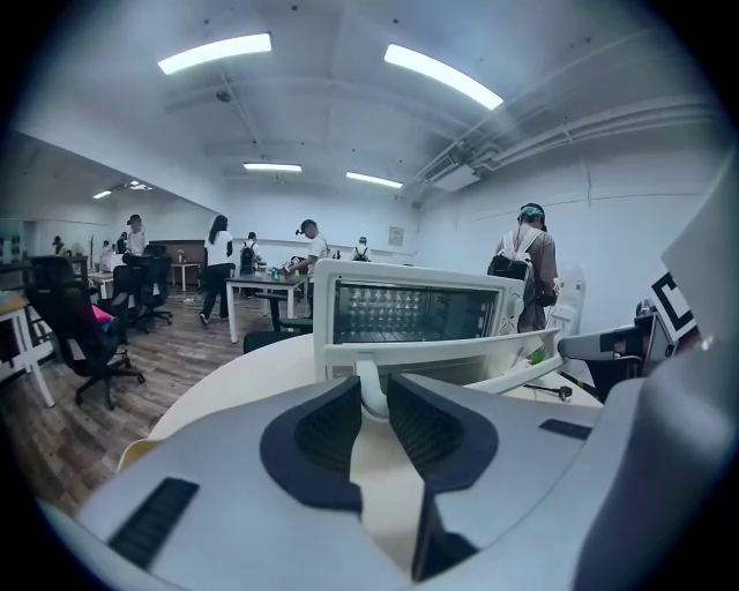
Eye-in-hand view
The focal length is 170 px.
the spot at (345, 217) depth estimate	4.33 metres
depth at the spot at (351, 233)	4.48 metres
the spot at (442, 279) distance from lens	0.26 metres
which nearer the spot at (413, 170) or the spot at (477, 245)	the spot at (477, 245)
